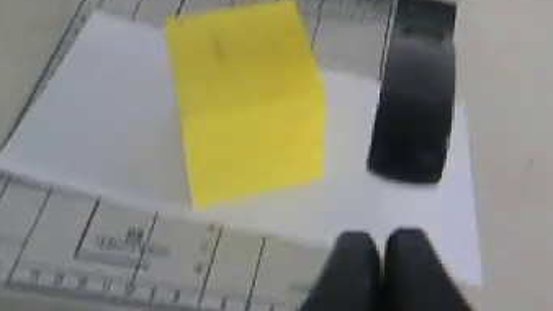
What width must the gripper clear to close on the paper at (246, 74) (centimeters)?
about 6.1cm

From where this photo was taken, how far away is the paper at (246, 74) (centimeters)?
about 35.3cm

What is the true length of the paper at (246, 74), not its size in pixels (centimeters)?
about 8.7cm

